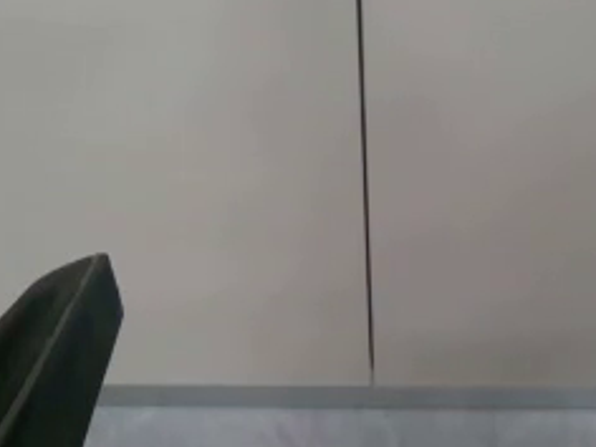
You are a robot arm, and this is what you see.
Question: Distance, the spot at (493,342) to the spot at (59,8)?
Options: 85.8 cm | 41.0 cm | 19.6 cm
Answer: 41.0 cm

Question: Between the spot at (364,412) and the spot at (518,309), which is further from where the shot was taken?
Options: the spot at (364,412) | the spot at (518,309)
Answer: the spot at (364,412)

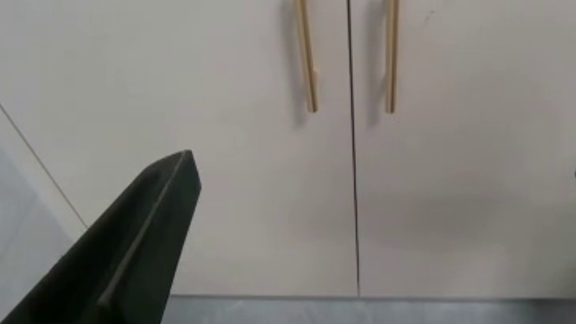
Question: Distance, the spot at (493,176) to the white cabinet doors at (166,103)?
Options: 39.5 cm | 164.0 cm | 80.5 cm
Answer: 39.5 cm

Question: Between the white cabinet doors at (166,103) and the spot at (225,19), which is further from where the shot was taken?
Options: the white cabinet doors at (166,103) | the spot at (225,19)
Answer: the white cabinet doors at (166,103)

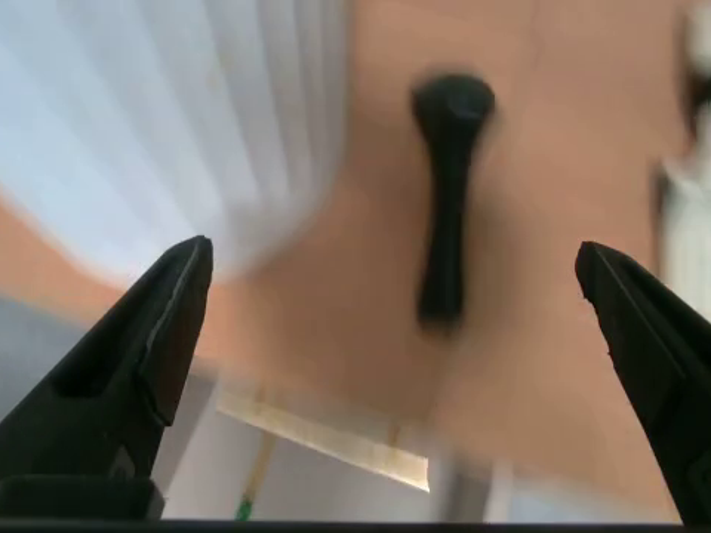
Question: Distance, the spot at (464,322) to the spot at (412,339)?
Options: 2.7 cm | 1.2 cm | 12.4 cm | 5.7 cm
Answer: 2.7 cm

Question: Between the spot at (412,339) and the spot at (682,145), which is further from where the shot was taken?
Options: the spot at (412,339) | the spot at (682,145)
Answer: the spot at (682,145)

